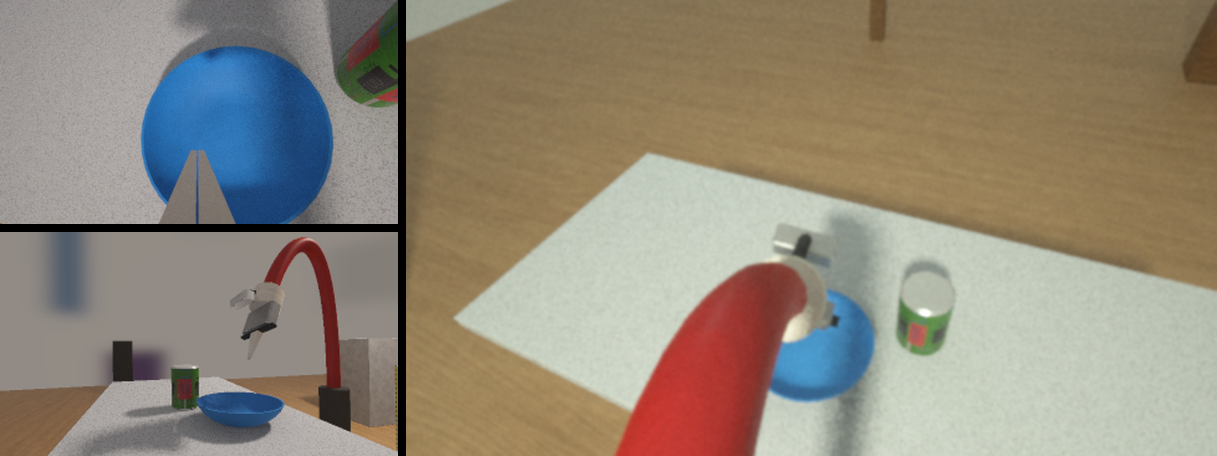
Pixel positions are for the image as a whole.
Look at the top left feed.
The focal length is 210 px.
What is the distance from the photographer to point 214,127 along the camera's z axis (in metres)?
0.251

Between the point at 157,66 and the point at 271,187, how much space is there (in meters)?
0.204

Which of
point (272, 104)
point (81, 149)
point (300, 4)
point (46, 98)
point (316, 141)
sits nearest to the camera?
point (316, 141)

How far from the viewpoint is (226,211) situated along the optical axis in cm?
6.9

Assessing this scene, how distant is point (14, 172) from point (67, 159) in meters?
0.089

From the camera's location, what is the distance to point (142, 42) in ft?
0.984

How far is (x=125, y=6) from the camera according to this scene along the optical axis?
0.319m

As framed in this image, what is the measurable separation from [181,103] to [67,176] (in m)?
0.185

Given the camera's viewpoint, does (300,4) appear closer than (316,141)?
No

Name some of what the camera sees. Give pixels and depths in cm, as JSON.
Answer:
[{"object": "bowl", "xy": [241, 132], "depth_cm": 24.3}]

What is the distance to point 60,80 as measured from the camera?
12.49 inches

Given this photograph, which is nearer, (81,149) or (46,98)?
(81,149)

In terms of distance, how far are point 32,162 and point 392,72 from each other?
420mm

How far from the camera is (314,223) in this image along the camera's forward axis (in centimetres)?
21.5

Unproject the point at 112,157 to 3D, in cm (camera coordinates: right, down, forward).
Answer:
(-11.3, 5.9, 27.5)

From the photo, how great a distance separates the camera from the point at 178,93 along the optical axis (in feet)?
0.814

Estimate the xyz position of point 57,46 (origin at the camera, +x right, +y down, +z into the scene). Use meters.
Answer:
(-0.223, -0.104, 0.332)

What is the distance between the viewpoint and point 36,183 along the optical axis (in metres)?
0.291
